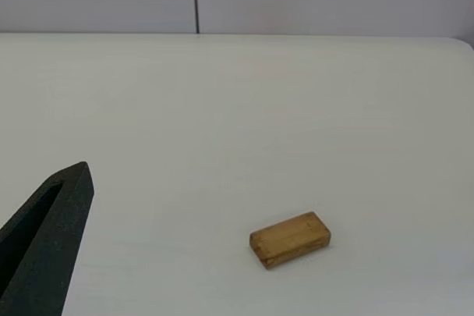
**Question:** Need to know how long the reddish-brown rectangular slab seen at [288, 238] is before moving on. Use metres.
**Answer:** 0.062 meters

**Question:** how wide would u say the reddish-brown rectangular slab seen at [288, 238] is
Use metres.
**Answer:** 0.032 meters

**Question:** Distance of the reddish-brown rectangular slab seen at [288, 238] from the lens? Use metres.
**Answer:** 0.402 meters

